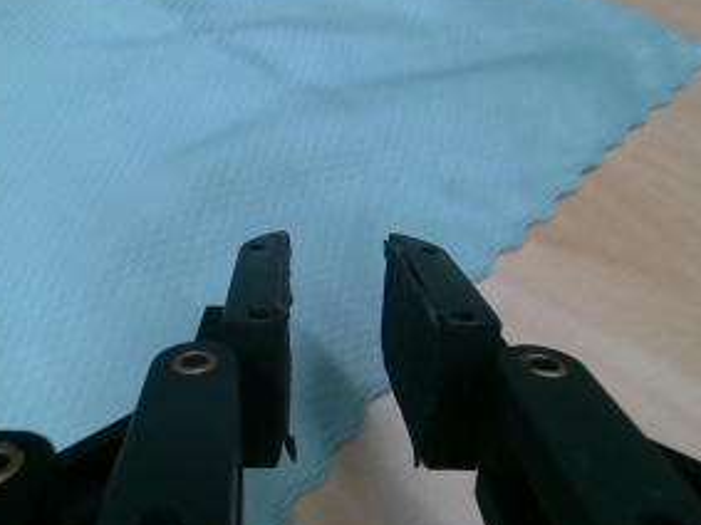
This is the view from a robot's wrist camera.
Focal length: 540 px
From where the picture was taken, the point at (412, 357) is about 9 centimeters away.
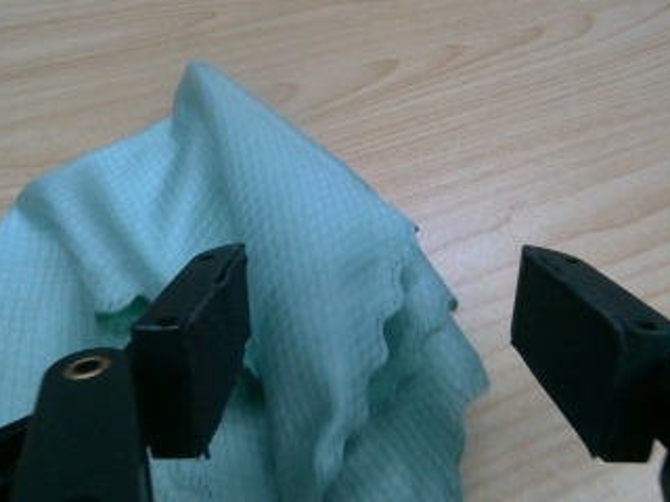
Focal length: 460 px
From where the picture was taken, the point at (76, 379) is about 6 centimeters away.
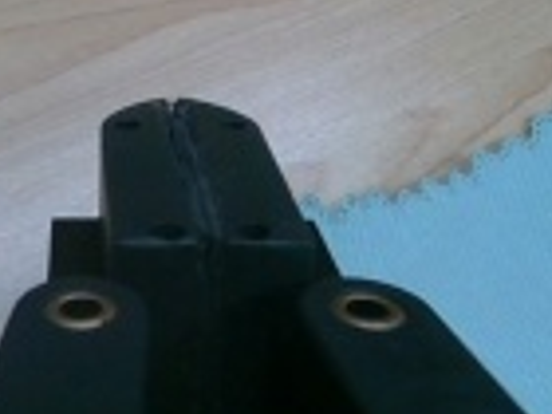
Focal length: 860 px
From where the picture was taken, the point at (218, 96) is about 21 centimeters away.
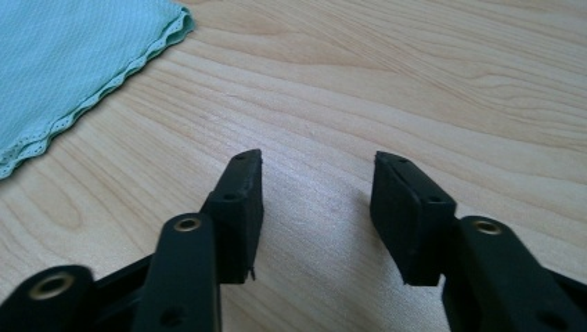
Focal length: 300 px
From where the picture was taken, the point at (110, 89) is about 14 centimeters away.
